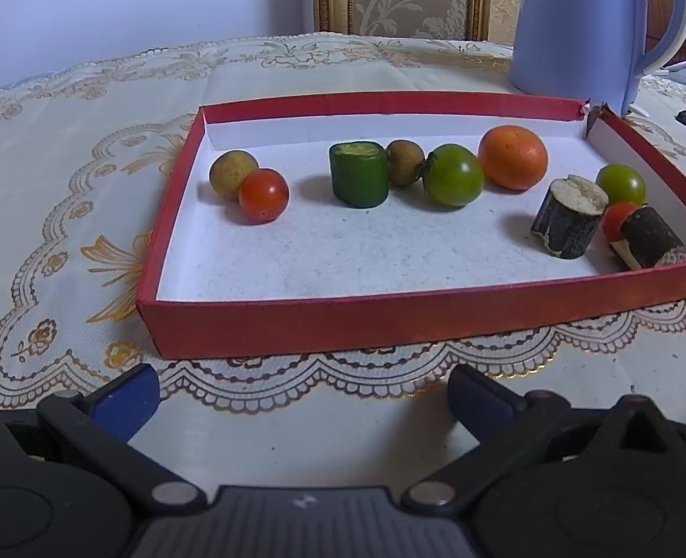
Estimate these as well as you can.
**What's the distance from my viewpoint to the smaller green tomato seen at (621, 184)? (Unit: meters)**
Roughly 0.221 m.

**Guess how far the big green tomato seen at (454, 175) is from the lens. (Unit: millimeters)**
It's about 221 mm away.

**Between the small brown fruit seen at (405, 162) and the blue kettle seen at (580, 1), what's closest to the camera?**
The small brown fruit, it seems.

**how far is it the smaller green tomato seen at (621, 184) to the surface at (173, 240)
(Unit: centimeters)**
Close to 25.0 cm.

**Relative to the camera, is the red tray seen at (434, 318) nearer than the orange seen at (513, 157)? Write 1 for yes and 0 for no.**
1

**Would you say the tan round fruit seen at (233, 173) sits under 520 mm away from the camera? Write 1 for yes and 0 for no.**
1

